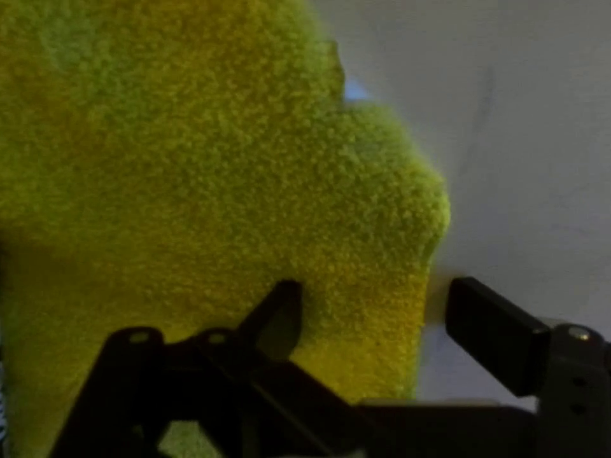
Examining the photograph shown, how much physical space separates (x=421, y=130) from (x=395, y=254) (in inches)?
1.52

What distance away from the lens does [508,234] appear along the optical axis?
6.29 inches

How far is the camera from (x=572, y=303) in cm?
17.4

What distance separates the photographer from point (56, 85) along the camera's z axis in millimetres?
122

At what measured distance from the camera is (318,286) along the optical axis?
0.150m

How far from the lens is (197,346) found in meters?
0.111

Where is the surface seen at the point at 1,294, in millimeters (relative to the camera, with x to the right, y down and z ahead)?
(-97, 21, 145)

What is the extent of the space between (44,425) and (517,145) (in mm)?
187

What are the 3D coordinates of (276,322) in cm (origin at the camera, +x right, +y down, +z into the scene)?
(-0.8, 2.6, 12.9)

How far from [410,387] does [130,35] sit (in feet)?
0.468

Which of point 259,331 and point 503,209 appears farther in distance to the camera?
point 503,209

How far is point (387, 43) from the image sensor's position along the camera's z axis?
13.2 cm

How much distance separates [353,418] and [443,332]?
10.1 cm

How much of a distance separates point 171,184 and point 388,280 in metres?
0.073

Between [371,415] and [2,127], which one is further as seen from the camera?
[2,127]

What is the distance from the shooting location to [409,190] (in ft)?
0.459

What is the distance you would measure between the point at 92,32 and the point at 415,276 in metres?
0.116

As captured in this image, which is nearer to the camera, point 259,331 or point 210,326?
point 259,331

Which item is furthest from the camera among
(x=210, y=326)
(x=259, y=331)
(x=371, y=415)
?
(x=210, y=326)

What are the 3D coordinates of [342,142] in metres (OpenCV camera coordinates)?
(0.011, -0.025, 0.134)

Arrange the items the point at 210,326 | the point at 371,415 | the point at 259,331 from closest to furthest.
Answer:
the point at 371,415 → the point at 259,331 → the point at 210,326

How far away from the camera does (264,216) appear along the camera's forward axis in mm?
141

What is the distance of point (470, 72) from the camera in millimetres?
137
